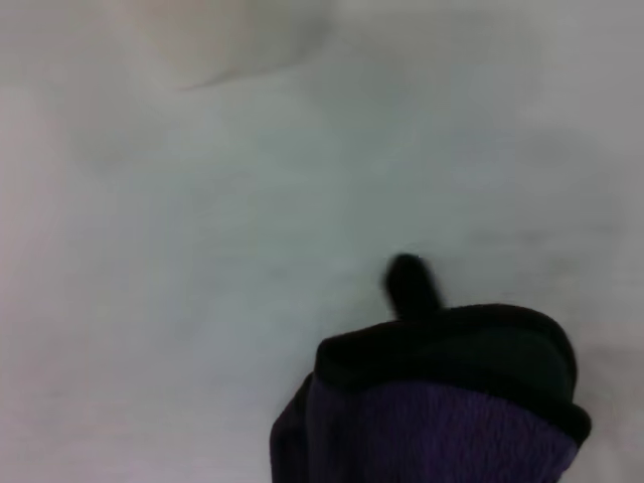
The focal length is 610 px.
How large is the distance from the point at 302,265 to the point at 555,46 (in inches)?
5.35

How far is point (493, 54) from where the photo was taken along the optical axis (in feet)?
0.84

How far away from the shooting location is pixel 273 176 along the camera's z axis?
26.4 cm

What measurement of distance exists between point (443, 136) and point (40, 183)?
18.0 cm

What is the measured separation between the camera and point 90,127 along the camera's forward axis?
0.919 feet

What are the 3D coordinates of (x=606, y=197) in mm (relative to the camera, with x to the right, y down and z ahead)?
(108, -18, 241)

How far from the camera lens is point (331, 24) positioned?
10.70 inches

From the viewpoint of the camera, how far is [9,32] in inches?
11.64

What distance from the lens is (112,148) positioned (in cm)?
27.7

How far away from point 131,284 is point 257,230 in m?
0.06

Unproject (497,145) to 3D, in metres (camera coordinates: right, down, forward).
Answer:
(0.069, -0.040, 0.252)

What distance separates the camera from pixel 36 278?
27.1cm

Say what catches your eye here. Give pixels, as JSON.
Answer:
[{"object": "rag", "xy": [443, 403]}]

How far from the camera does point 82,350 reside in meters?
0.27

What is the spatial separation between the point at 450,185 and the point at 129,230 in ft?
0.46
